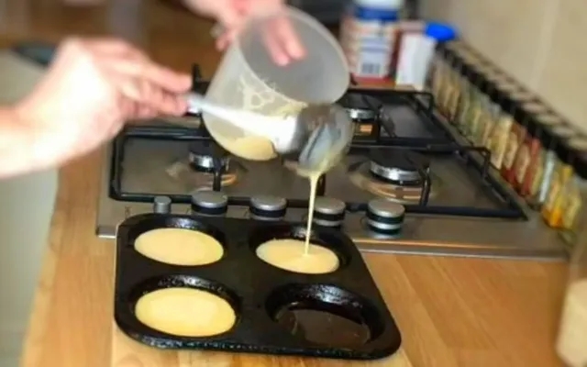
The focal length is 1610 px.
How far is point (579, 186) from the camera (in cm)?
170.4
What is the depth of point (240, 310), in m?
1.425
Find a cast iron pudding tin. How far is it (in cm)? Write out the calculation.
Pixel: (260, 294)
Endpoints: (117, 263), (393, 318)
Size in the image = sqrt((393 - 117)**2 + (318 - 263)**2) = 281 px
True size ~ 25.6 cm
Distance = focal length * true size / size in the image = 1610 * 25.6 / 281 = 146.7 cm
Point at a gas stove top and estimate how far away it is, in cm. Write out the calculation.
Pixel: (353, 196)
Endpoints: (104, 167), (562, 244)
Size in the image = sqrt((562 - 104)**2 + (244 - 167)**2) = 464 px
True size ~ 51.5 cm
Distance = focal length * true size / size in the image = 1610 * 51.5 / 464 = 178.7 cm
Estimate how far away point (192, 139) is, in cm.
185.4
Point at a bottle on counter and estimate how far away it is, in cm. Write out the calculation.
Pixel: (559, 176)
Endpoints: (551, 227), (566, 125)
Size in the image = sqrt((566 - 551)**2 + (227 - 125)**2) = 103 px
True size ~ 11.1 cm
Distance = focal length * true size / size in the image = 1610 * 11.1 / 103 = 173.5 cm
